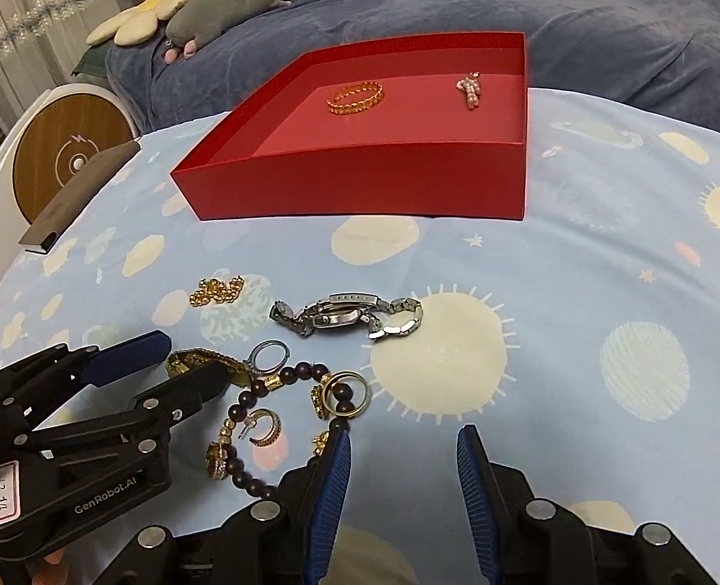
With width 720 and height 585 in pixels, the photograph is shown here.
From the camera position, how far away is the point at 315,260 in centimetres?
22.5

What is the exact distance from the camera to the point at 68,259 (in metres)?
0.35

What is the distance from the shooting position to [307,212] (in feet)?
0.82

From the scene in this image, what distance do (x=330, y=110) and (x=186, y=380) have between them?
299 mm

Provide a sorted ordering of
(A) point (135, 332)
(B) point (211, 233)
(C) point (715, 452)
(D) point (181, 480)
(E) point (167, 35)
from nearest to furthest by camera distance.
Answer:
(C) point (715, 452)
(D) point (181, 480)
(A) point (135, 332)
(B) point (211, 233)
(E) point (167, 35)

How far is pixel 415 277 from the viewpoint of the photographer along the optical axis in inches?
7.72

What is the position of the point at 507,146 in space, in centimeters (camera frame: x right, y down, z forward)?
(6.7, -7.1, 16.8)

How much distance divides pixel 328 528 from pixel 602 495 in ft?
0.33

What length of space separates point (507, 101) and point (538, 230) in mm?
171

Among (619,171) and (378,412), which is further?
(619,171)

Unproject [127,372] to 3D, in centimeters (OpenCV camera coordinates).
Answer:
(-13.1, 4.1, 18.9)

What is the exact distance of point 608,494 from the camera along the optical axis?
0.353 ft

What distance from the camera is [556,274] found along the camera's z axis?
0.17 metres

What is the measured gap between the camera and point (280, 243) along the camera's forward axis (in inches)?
9.59

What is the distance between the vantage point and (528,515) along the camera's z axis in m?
0.07

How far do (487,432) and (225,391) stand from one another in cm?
12.5

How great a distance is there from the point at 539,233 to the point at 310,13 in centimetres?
96.1

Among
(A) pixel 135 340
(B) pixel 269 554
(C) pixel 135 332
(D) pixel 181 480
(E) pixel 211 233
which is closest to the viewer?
(B) pixel 269 554

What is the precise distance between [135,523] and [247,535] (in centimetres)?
13.9

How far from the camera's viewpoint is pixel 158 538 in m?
0.06

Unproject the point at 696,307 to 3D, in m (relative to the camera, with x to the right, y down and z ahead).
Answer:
(0.164, 0.002, 0.140)

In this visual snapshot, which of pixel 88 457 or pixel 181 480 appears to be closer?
pixel 88 457

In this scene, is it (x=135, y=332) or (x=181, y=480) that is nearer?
(x=181, y=480)
